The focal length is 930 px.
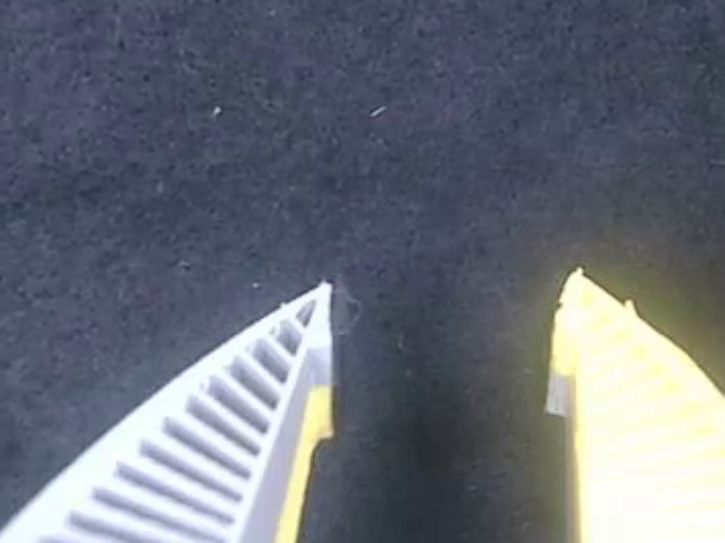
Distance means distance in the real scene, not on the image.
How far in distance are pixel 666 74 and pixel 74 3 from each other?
3.96 inches

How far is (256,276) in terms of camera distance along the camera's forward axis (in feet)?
0.518

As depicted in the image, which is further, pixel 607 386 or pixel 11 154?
pixel 11 154

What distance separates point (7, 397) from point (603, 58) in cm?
11.4

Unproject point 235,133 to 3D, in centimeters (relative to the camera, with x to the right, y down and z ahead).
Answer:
(-2.1, -2.3, 15.4)

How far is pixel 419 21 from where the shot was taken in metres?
0.154

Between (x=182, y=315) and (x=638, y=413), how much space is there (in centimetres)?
8.1

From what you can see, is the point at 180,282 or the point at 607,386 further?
the point at 180,282

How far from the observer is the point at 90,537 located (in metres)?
0.087

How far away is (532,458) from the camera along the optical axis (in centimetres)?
16.7

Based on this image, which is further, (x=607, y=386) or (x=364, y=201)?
(x=364, y=201)

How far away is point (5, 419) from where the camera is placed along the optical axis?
0.516ft

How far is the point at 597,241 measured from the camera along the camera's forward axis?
0.162 metres

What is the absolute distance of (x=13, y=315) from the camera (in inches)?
6.12

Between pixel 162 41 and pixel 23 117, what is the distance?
25mm

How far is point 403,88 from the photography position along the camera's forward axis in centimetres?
15.5

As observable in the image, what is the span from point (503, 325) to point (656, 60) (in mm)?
54

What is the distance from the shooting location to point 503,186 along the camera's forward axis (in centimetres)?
15.9

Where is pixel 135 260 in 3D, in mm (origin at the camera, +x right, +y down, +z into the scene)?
(-37, -2, 156)

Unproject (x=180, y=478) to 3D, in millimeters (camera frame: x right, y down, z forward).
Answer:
(-17, 20, 95)

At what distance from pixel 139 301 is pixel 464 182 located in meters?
0.057
